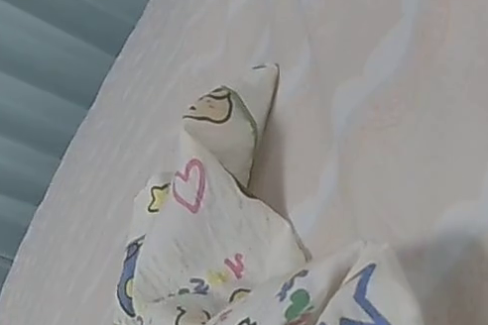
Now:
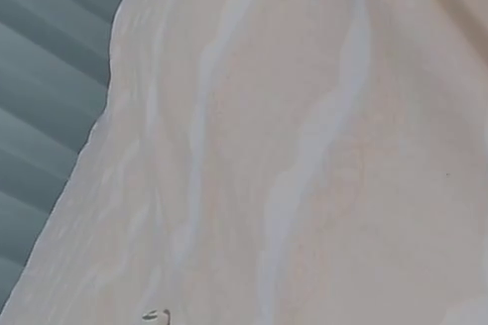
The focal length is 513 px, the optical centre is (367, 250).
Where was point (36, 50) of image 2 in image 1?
out of view
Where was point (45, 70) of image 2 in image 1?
out of view
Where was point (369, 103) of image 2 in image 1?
out of view
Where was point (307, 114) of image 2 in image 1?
out of view
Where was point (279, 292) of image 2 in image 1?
out of view
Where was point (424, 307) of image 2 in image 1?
out of view
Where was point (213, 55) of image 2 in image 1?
out of view
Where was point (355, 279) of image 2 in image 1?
out of view
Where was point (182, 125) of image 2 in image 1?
out of view
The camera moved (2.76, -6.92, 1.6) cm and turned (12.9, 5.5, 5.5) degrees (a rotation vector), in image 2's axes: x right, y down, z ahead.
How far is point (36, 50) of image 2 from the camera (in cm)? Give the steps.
In image 1: out of view, so can't triangulate
Depth by eye ≈ 115.9 cm
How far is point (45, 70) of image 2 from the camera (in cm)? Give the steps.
In image 1: out of view, so can't triangulate
Depth by eye ≈ 118.9 cm
